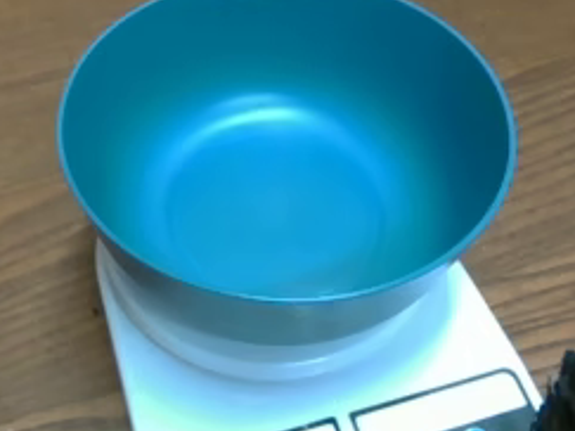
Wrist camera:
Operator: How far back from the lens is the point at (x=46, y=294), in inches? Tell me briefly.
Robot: The point at (x=46, y=294) is at a depth of 13.9 in.
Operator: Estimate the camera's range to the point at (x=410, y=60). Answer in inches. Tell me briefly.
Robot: The z-distance from the camera to the point at (x=410, y=60) is 13.3 in.
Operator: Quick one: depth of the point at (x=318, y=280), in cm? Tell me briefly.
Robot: The point at (x=318, y=280) is at a depth of 32.5 cm.
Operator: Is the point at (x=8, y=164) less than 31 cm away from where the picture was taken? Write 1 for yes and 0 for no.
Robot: 0
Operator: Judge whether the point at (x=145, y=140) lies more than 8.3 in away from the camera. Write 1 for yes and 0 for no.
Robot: 1
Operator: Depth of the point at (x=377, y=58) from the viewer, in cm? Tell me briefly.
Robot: From the viewpoint of this photo, the point at (x=377, y=58) is 34.7 cm away.
